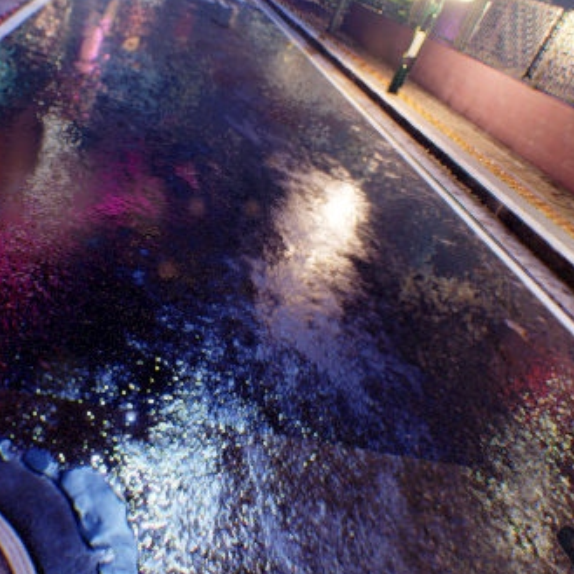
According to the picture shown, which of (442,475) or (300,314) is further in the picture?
(300,314)

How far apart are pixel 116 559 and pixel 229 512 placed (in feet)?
1.44

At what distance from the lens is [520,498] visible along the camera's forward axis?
2833 mm

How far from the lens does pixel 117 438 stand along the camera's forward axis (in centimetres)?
212

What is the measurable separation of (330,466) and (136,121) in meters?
3.55

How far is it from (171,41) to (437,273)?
5884 mm

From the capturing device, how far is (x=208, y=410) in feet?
7.94

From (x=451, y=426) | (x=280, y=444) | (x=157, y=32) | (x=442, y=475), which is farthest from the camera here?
(x=157, y=32)

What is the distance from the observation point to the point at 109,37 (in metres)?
6.85

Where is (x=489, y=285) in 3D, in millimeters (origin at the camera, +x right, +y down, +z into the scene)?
(1638, -58, 4841)

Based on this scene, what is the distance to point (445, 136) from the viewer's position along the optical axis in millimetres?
8602

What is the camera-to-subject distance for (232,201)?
4.20 m

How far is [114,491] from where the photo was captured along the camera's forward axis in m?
1.95

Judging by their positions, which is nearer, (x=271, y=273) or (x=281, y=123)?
(x=271, y=273)

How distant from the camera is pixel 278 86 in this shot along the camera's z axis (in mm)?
8215

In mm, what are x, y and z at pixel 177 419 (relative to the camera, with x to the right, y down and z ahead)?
(-452, 516, 2310)

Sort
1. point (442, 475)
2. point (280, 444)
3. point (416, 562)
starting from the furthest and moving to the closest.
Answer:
1. point (442, 475)
2. point (280, 444)
3. point (416, 562)

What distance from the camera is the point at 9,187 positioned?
3.12 meters

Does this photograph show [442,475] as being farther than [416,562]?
Yes

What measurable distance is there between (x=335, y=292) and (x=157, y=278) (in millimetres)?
1222

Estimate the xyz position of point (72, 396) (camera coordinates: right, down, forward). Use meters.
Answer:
(-0.84, 0.41, 2.17)

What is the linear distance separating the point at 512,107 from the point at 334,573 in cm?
919

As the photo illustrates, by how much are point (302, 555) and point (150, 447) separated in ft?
2.11
